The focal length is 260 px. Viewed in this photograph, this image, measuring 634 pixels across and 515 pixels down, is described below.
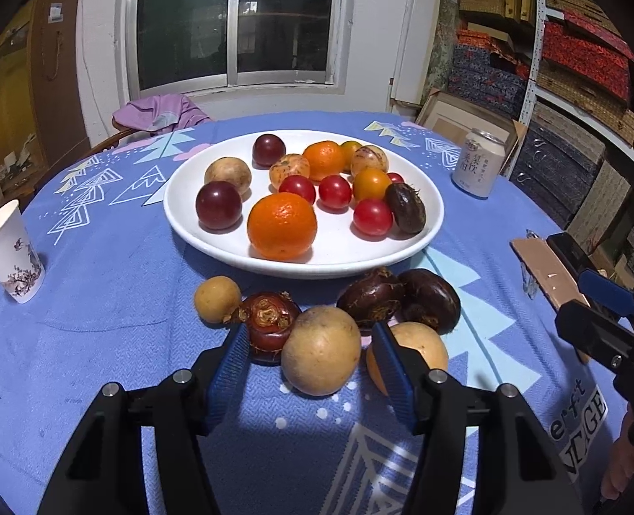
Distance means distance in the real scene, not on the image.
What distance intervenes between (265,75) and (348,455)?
4.840 ft

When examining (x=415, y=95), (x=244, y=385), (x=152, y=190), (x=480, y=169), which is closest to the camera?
(x=244, y=385)

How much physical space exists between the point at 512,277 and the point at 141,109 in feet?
3.860

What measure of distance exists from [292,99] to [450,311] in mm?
1323

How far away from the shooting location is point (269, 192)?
9.76 inches

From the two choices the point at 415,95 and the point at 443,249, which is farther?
the point at 415,95

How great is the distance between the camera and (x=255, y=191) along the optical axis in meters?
0.248

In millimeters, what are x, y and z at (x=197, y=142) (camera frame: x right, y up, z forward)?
(-194, 191, 361)

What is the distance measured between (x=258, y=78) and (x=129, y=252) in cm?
131.0

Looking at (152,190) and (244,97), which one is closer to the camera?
(152,190)

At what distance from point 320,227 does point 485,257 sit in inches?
6.52

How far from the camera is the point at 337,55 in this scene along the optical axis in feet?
3.581

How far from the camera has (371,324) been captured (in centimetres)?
13.4

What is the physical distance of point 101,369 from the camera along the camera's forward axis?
0.354 feet

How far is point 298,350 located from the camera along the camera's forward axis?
10.6cm

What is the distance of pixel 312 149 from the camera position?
9.67 inches

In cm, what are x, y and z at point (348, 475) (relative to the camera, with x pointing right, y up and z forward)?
(1.6, -10.5, 9.1)

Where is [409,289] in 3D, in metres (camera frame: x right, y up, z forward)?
(0.054, -0.019, 0.143)

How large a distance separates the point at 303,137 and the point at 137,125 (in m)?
0.870

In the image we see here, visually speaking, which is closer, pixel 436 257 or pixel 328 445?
pixel 328 445

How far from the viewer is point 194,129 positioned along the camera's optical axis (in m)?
0.401

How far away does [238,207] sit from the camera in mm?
189

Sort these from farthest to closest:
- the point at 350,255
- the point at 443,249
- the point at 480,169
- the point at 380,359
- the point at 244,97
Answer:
the point at 244,97
the point at 480,169
the point at 443,249
the point at 350,255
the point at 380,359
